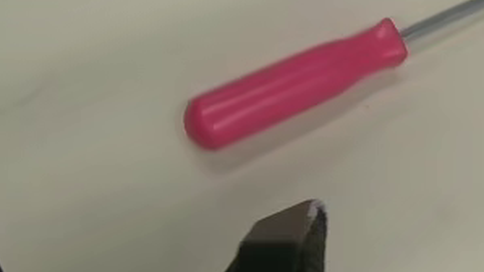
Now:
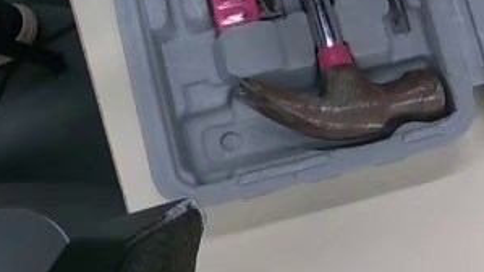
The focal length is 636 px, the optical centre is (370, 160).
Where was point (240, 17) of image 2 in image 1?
out of view
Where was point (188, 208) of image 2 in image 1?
on the gripper
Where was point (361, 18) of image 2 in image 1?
out of view
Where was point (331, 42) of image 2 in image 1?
out of view
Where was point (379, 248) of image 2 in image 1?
out of view
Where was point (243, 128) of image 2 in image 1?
out of view
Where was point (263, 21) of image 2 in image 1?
out of view
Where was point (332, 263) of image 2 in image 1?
out of view
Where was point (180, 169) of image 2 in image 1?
out of view
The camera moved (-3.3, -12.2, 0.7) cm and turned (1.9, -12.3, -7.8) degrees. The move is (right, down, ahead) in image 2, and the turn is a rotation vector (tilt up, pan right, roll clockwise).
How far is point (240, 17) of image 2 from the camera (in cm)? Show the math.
Same point in image 1: out of view, so can't triangulate
Depth by eye: about 23.3 cm
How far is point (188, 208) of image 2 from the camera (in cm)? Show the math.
Same point in image 1: it moves with the camera, so can't triangulate
Depth by eye: about 9.8 cm
